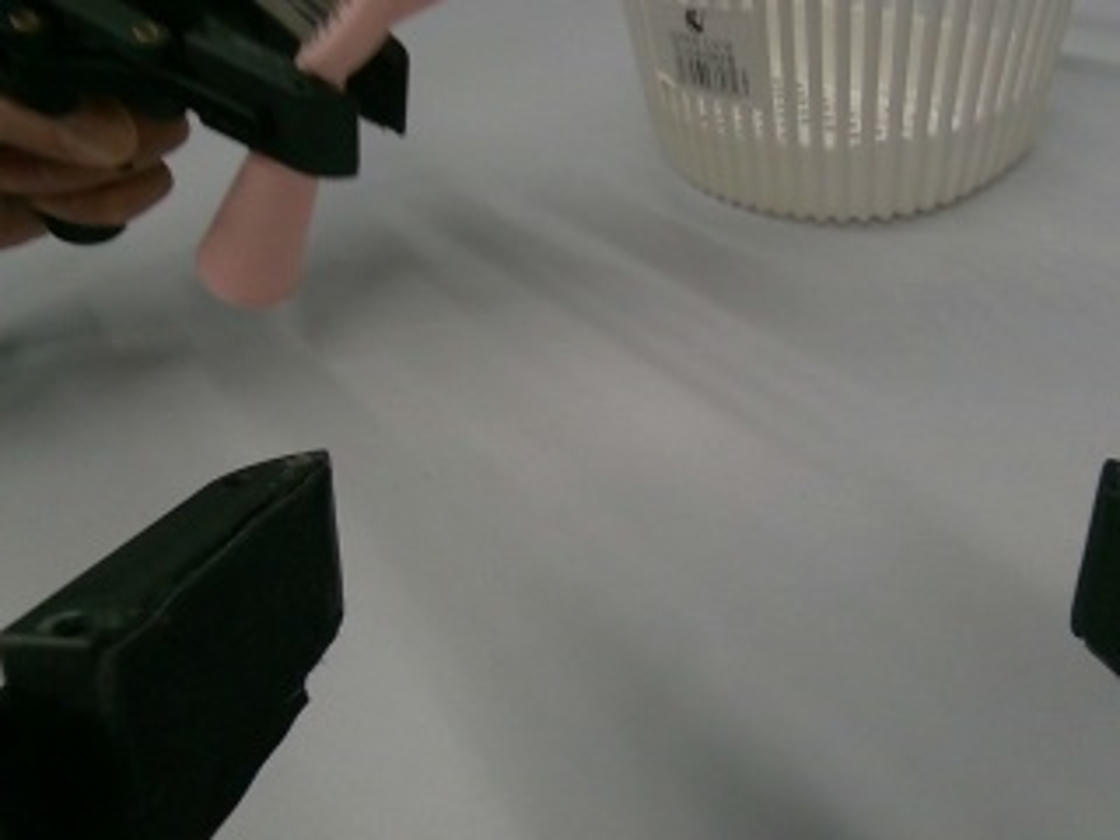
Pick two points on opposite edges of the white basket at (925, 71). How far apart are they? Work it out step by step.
Actual size: about 13.1 cm
Edge pixels: (652, 110), (1041, 110)
Size in pixels = 1041 - 652 = 389 px
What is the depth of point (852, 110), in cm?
22.9
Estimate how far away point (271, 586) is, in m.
0.068
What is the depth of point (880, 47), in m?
0.212
